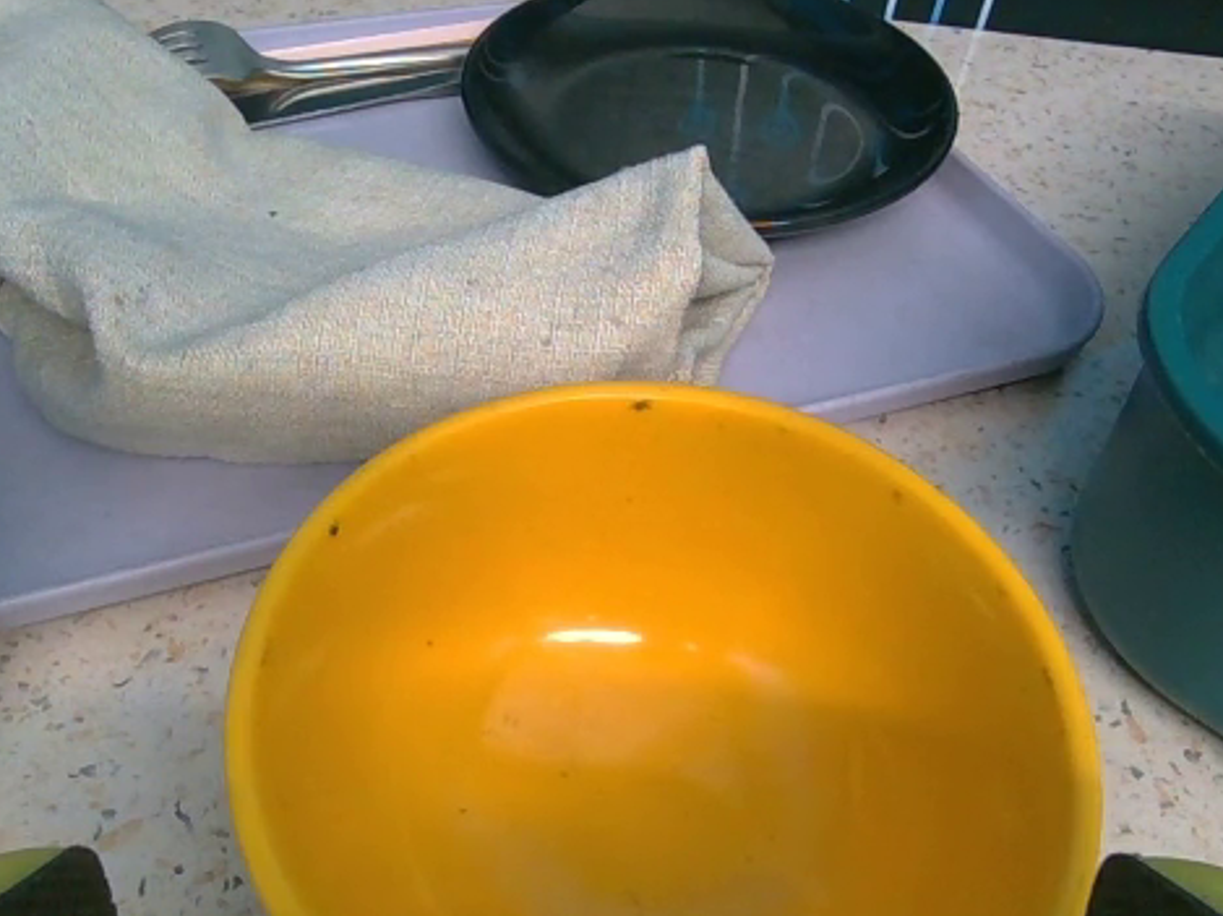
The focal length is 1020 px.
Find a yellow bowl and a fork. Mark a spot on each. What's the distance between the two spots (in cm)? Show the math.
Yellow bowl: at (663, 747), depth ~ 17.7 cm
Fork: at (272, 74), depth ~ 32.1 cm
Offset across the image ~ 21.6 cm
Depth offset = 32.1 - 17.7 = 14.4 cm
Distance = sqrt(offset across the image**2 + depth offset**2) = sqrt(21.6**2 + 14.4**2) = 26.0 cm
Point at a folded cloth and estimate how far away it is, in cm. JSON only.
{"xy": [272, 251], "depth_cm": 23.6}
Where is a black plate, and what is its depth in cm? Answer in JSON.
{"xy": [715, 82], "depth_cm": 33.4}
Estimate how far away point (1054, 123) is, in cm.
35.5
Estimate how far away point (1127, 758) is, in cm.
19.3
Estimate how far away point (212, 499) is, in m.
0.215
